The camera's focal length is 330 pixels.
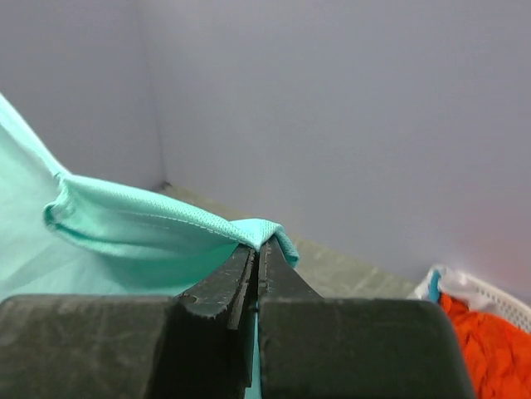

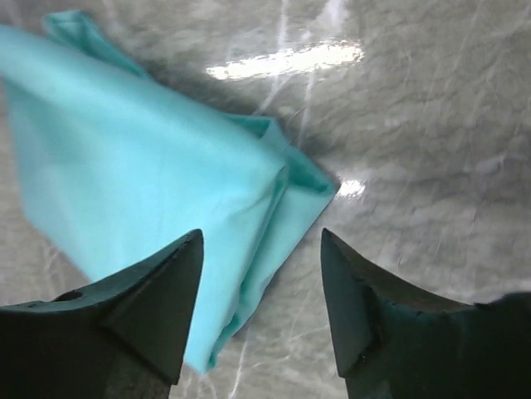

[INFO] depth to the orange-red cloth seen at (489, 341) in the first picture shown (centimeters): 63.5
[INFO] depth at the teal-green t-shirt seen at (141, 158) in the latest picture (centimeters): 21.0
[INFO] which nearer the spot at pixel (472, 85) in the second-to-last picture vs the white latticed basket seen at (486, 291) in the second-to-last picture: spot at pixel (472, 85) in the second-to-last picture
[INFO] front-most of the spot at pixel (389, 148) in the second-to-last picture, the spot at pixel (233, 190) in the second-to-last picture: spot at pixel (389, 148) in the second-to-last picture
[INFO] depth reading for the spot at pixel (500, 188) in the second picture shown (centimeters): 15.3
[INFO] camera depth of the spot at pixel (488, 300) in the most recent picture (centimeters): 17.4
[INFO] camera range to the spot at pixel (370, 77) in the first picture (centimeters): 68.0
